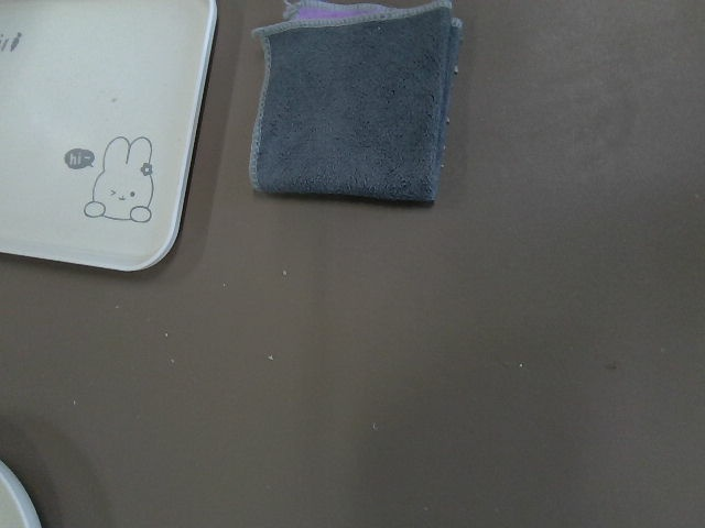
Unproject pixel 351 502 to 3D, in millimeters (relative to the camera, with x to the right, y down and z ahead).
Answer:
(0, 143, 302)

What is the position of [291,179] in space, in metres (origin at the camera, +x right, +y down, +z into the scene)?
(-0.040, -0.053, 0.328)

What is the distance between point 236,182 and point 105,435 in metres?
0.199

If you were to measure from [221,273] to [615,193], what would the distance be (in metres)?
0.249

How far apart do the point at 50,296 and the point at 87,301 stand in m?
0.035

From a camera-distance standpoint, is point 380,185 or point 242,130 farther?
point 242,130

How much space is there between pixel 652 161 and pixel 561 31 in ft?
0.313

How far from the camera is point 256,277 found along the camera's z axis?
0.339 meters

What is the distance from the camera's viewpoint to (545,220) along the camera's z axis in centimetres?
29.4

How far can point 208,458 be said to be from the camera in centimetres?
33.1

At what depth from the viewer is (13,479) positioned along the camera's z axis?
34.4 cm

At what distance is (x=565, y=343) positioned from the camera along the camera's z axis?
0.282 meters

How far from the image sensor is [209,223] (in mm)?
354

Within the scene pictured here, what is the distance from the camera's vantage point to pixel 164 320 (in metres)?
0.353

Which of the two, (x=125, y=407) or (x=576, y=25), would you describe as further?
(x=125, y=407)

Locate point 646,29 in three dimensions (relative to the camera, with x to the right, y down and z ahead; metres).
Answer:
(0.169, -0.135, 0.292)

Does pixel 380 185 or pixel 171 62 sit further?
pixel 171 62

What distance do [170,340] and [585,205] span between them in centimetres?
27.9

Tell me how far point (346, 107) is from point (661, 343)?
0.748 ft

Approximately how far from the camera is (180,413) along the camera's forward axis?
1.118ft

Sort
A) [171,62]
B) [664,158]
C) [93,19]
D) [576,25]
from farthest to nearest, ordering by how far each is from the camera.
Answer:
[93,19] → [171,62] → [576,25] → [664,158]

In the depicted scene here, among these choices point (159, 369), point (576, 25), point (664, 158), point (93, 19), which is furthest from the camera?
point (93, 19)

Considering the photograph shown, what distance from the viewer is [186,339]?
34.7 centimetres
